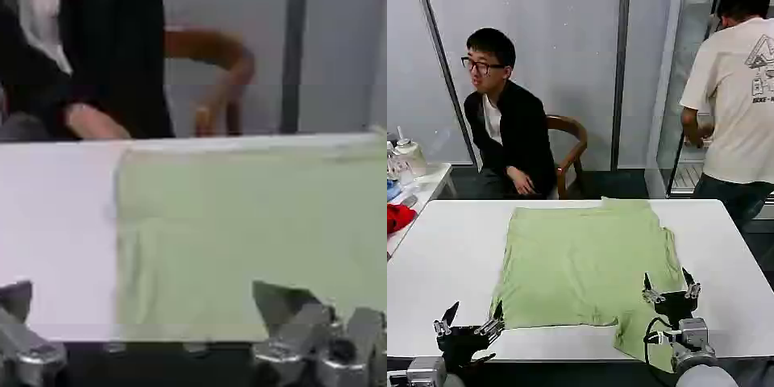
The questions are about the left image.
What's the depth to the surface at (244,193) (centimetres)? approx. 63.6 centimetres
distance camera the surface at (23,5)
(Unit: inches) approx. 43.1 inches
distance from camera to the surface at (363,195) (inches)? approx. 25.0 inches
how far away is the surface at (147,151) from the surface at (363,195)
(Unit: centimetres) approx. 27.3 centimetres
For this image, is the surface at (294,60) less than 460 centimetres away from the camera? yes
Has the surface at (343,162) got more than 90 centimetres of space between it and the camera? no
